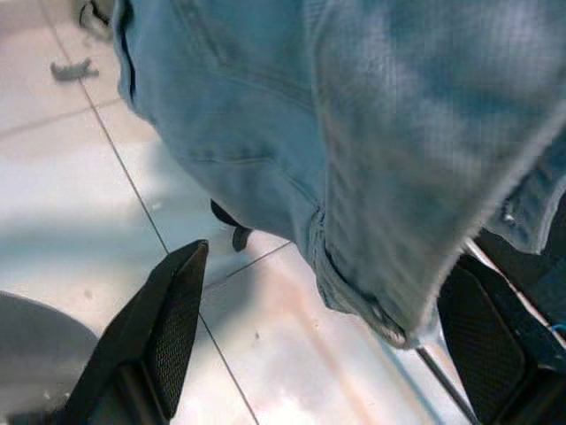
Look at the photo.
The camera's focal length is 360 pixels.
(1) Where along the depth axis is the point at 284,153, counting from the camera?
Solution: It's about 16 centimeters away.
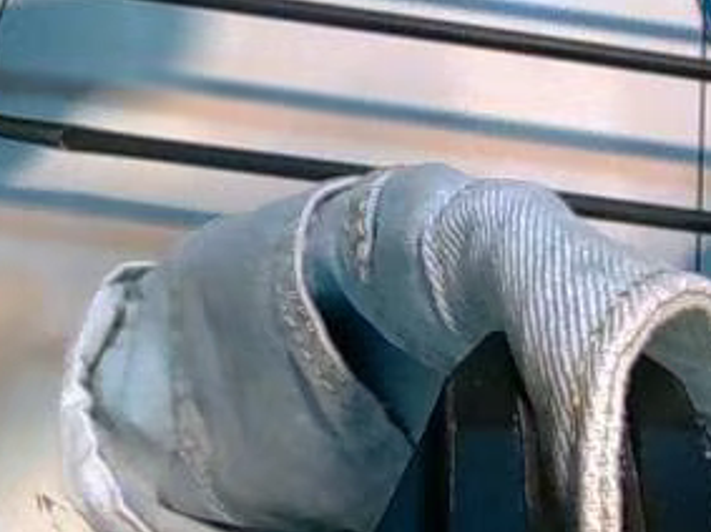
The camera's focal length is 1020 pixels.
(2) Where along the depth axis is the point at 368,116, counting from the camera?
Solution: It's about 78 centimeters away.
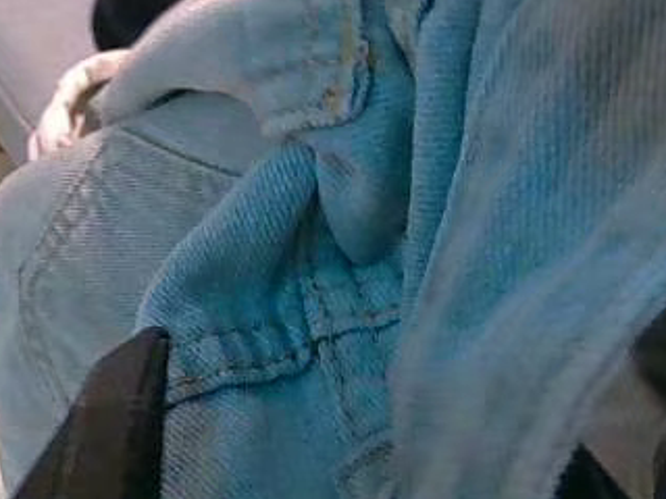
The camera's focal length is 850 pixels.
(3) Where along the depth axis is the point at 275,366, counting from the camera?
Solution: It's about 12 centimeters away.
